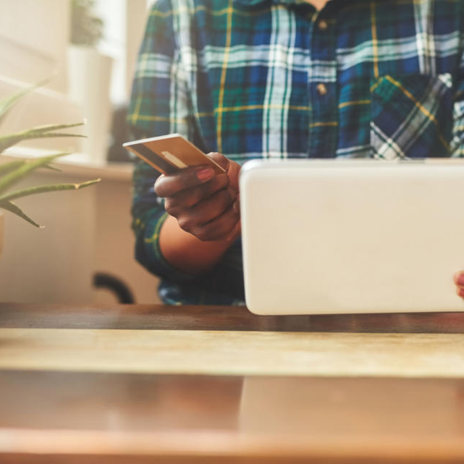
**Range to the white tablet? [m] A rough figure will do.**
0.58 metres

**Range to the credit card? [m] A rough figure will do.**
0.61 metres

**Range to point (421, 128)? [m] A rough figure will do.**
1.03 metres

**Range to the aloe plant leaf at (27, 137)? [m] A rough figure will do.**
0.63 metres

